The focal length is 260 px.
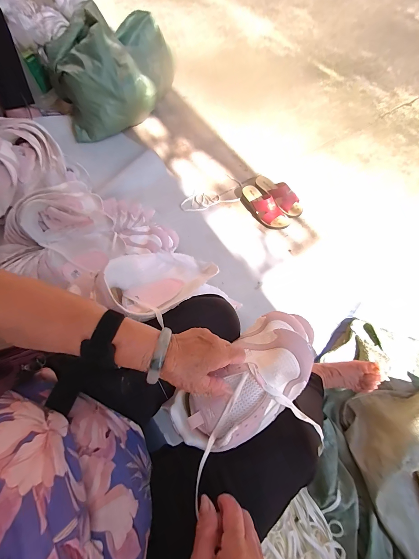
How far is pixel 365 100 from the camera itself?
1.283 metres

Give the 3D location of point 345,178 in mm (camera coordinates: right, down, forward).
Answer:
(541, -403, 1020)

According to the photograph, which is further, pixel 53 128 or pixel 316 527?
pixel 53 128

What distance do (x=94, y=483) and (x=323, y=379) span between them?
55.2cm

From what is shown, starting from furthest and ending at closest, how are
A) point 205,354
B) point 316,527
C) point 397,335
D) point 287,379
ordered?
point 397,335
point 316,527
point 287,379
point 205,354

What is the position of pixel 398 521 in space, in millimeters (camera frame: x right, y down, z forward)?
(422, 542, 573)

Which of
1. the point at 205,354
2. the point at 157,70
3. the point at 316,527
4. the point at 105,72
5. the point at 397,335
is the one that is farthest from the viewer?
the point at 157,70

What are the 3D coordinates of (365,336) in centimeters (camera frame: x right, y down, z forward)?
(46.9, 17.3, 77.1)

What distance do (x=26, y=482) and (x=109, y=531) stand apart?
12.2 centimetres

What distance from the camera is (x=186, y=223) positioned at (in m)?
0.970

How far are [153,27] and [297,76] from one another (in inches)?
30.17

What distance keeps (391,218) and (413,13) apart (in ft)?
5.712

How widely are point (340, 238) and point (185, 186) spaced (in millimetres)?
621

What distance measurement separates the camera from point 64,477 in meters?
0.215

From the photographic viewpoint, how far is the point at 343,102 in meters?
1.276

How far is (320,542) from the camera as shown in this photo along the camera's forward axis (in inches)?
21.68

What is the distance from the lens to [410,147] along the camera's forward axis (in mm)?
1186

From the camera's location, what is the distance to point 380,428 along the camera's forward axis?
24.07 inches

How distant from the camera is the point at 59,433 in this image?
243 mm

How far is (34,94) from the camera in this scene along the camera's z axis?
1.172 metres

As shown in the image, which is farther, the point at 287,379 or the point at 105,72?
the point at 105,72

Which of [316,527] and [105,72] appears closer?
[316,527]

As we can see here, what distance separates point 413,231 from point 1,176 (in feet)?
4.667
